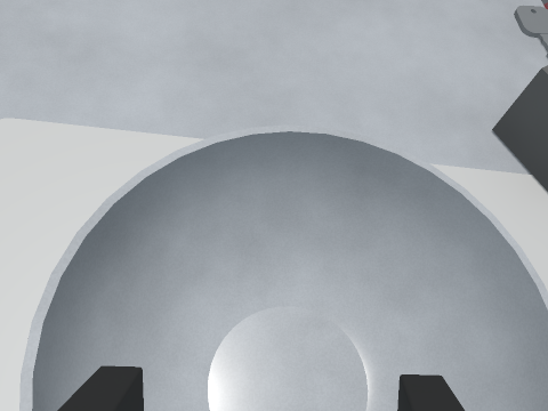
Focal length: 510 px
Between the key at (539, 27) and the bowl at (297, 285), what's the distance? Roughly is fine. Spell it out.
twenty-five centimetres
Guess how far the key at (539, 27) is from the lens. Roughly is fine. Spell it out.
thirty-four centimetres
Between the spot at pixel (217, 94) and the spot at pixel (258, 140), which is further from where the shot was taken?
the spot at pixel (217, 94)
Quick one: depth of the bowl at (297, 285)? Roughly is fine. Spell it out.
twenty-two centimetres
Which would the camera see as farther away: the spot at pixel (497, 74) or the spot at pixel (208, 282)?
the spot at pixel (497, 74)
Estimate, in the real 3D scene, the distance from the spot at pixel (217, 94) to the spot at pixel (208, 282). Roughly is fine. Spell it out.
eleven centimetres
Check whether the distance from the camera to the spot at pixel (323, 359) exceeds 9 centimetres. Return a boolean.
true
